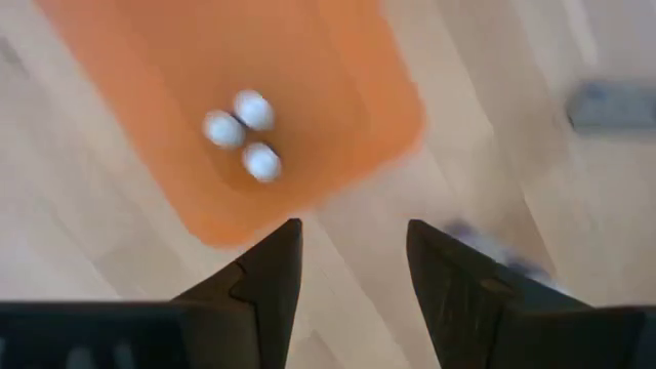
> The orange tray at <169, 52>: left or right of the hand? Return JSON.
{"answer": "left"}
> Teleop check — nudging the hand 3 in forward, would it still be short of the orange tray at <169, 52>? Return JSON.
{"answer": true}
